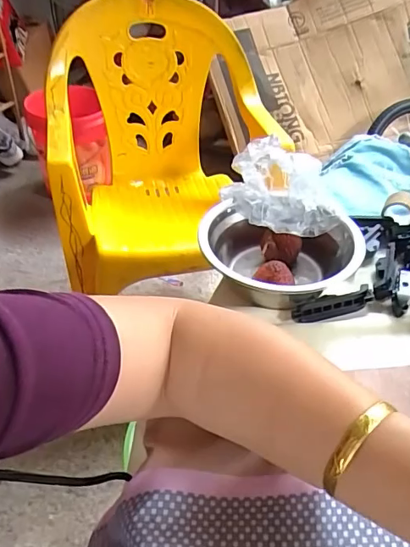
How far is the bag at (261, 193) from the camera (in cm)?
42.2
